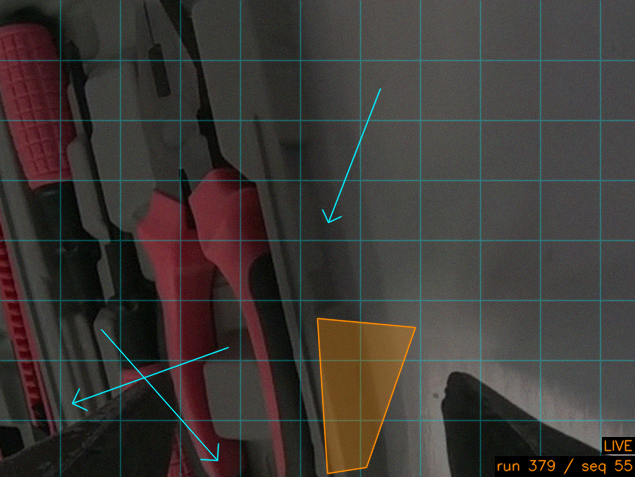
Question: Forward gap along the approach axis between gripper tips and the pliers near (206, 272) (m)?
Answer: 0.045

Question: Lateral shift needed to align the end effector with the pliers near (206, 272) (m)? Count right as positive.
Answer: -0.030

